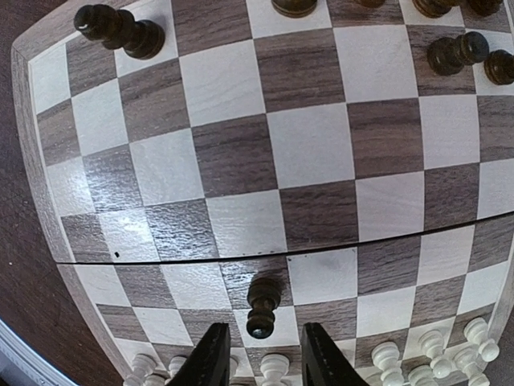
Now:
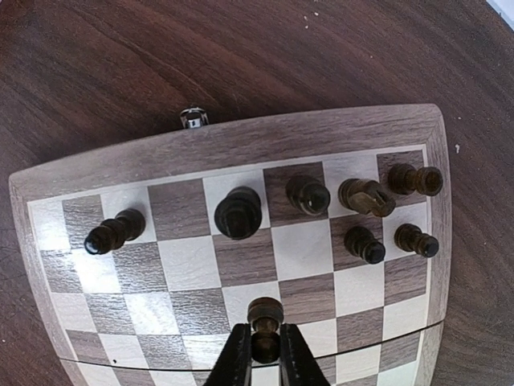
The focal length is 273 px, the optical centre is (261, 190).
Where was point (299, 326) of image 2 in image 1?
[375, 181]
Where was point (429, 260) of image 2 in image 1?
out of view
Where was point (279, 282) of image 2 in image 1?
[348, 105]
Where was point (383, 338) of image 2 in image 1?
[478, 214]
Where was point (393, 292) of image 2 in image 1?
[489, 143]
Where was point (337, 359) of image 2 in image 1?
[423, 242]
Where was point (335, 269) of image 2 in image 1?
[420, 94]
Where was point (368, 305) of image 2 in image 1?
[462, 158]
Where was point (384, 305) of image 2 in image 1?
[480, 161]
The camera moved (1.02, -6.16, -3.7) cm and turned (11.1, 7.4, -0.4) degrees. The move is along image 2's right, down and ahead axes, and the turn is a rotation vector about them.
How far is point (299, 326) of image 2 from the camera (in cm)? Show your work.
Same point in image 1: (375, 181)
Lens distortion: too large to triangulate
Estimated depth ≈ 14.3 cm
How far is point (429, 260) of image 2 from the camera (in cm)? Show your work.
Same point in image 1: out of view, so can't triangulate
Estimated depth ≈ 14.1 cm
